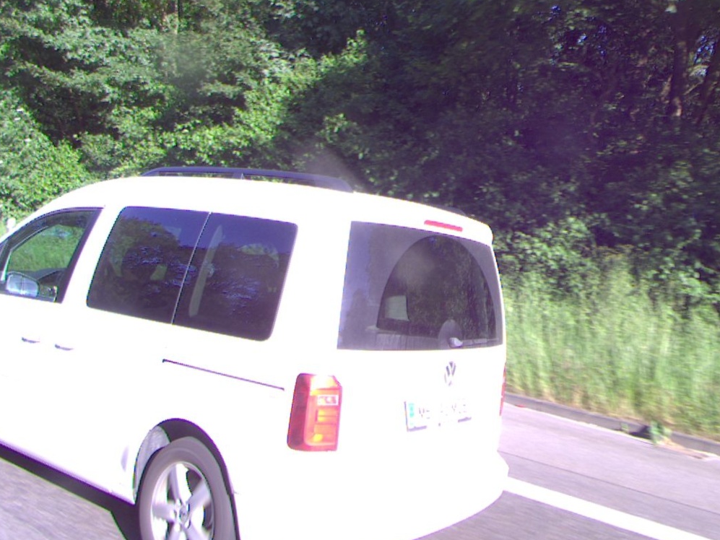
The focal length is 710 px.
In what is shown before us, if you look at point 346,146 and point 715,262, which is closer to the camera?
point 715,262

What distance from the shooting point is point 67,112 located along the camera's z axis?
24.1 meters

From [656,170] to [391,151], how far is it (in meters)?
5.13

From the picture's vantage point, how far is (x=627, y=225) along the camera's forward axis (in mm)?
11693

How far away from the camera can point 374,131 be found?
1540 cm

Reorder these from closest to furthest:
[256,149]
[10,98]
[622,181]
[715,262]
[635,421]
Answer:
[635,421], [715,262], [622,181], [256,149], [10,98]

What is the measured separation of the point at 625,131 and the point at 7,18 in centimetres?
1873

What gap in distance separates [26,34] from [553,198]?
627 inches

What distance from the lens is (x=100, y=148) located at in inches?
910

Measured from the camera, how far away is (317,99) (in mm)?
16208

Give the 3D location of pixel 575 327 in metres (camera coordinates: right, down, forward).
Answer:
(3.37, 0.87, 10.77)

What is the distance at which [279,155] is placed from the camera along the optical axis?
16.9m

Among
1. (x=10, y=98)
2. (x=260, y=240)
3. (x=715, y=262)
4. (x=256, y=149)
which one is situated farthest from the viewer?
(x=10, y=98)

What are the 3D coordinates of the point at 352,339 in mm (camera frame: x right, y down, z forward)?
(-22, 257, 2777)

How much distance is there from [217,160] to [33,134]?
897cm

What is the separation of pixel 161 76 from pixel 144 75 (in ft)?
3.46

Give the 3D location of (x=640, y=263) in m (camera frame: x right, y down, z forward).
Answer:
(4.78, -0.12, 11.57)

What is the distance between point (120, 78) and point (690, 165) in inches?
639

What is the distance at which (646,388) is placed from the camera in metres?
7.73

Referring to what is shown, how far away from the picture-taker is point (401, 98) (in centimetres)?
1591

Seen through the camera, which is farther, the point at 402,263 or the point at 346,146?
the point at 346,146

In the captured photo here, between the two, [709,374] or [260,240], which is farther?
[709,374]

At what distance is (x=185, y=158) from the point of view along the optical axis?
19.5 meters
